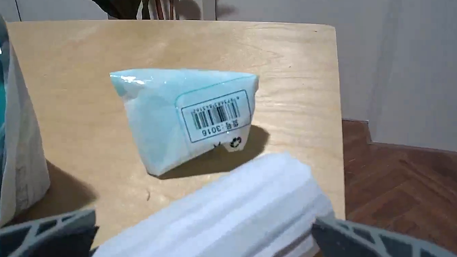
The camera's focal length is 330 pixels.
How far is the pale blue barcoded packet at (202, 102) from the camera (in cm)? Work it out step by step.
True size ≈ 7.4 cm
Edges: (129, 125), (257, 85)
Size in pixels = √((257 - 129)² + (125 - 85)²) = 134 px
Depth = focal length × true size / size in pixels = 330 × 7.4 / 134 = 18.2 cm
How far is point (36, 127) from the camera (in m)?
0.159
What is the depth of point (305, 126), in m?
0.221
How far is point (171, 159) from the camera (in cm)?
17.9
